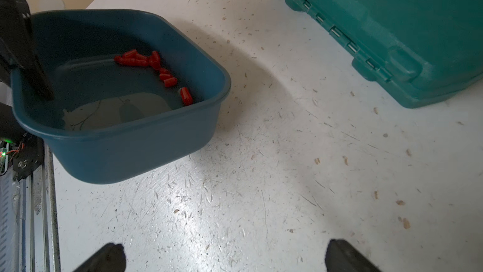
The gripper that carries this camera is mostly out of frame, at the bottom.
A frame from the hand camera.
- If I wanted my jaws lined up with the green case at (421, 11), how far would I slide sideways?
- 15.2 cm to the right.
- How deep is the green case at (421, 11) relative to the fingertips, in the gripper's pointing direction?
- About 12.3 cm.
